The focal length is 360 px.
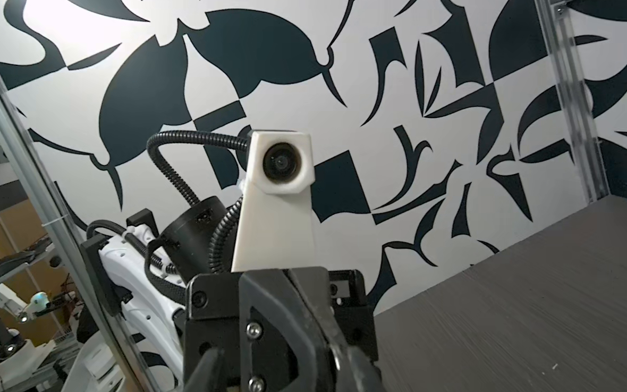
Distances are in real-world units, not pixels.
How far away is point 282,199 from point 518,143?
75.4 cm

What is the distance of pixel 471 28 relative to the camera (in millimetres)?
719

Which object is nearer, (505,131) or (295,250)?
(295,250)

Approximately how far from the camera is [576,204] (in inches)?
33.44

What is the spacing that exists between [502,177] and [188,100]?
0.671 m

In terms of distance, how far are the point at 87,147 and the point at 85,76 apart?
0.121 meters

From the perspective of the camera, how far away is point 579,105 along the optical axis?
770 mm

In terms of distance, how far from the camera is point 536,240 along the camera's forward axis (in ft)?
2.462

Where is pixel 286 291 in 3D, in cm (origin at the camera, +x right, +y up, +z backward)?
(-1.3, -3.8, -15.9)

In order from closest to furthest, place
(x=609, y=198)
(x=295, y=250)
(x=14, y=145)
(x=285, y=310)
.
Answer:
(x=285, y=310), (x=295, y=250), (x=14, y=145), (x=609, y=198)

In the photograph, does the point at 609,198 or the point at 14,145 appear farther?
the point at 609,198

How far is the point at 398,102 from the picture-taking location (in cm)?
72.3

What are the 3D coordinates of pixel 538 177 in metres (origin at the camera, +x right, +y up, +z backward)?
(0.484, 0.043, -0.820)

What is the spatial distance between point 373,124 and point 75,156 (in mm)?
570

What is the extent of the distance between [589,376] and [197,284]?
1.720 ft

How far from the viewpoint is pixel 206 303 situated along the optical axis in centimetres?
17.8

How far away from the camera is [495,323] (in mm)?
609

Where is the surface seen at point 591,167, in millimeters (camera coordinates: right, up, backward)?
(583, 61, -807)

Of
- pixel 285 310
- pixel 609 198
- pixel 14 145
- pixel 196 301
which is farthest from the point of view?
pixel 609 198

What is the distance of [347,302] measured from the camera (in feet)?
0.712

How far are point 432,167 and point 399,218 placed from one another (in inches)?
4.84

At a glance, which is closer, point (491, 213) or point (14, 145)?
point (14, 145)

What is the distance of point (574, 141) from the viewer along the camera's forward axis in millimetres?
807
